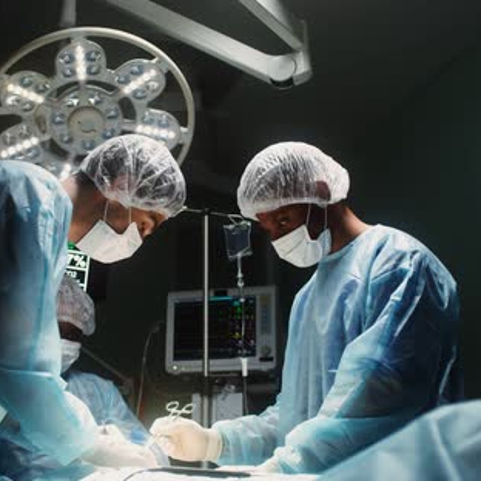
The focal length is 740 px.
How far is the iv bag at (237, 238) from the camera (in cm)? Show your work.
Edge pixels: (236, 221), (236, 260)
Actual span ≈ 12.9 cm
Span in pixels = 260 - 221 = 39 px
Distance = focal length · actual span / span in pixels = 740 · 12.9 / 39 = 244.8 cm
